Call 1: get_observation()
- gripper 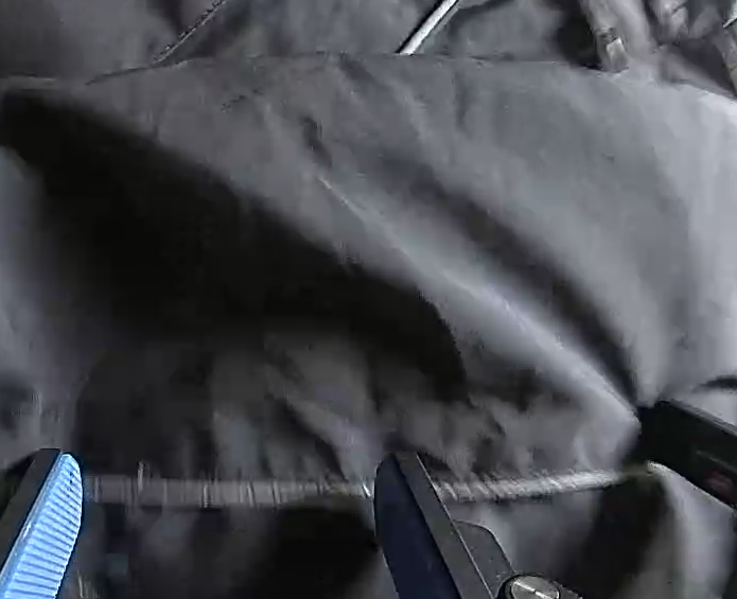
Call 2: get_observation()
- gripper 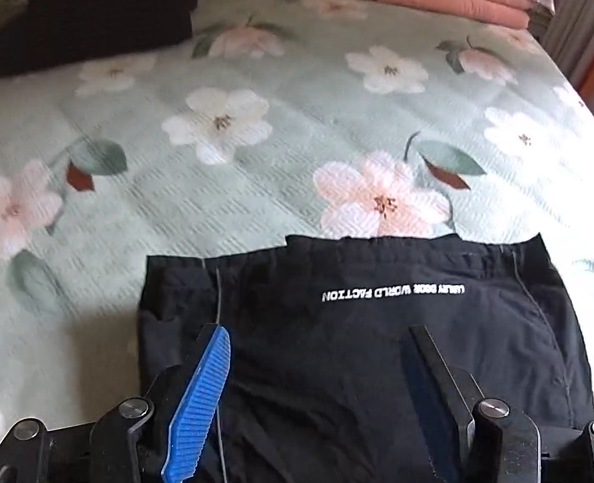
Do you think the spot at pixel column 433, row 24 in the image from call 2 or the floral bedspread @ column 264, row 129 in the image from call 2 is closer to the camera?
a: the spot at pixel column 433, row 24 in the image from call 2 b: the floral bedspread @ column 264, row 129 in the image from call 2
b: the floral bedspread @ column 264, row 129 in the image from call 2
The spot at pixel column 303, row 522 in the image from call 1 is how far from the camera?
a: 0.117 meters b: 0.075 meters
a: 0.117 meters
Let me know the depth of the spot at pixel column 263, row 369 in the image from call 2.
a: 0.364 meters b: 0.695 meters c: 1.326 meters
a: 0.364 meters
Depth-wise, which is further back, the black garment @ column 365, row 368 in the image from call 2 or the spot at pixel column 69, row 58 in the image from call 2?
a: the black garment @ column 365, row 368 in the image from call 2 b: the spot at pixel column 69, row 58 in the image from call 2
b: the spot at pixel column 69, row 58 in the image from call 2
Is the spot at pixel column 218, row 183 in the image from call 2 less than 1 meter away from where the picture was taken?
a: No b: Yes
b: Yes
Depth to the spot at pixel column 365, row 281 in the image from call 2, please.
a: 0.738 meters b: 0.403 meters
b: 0.403 meters
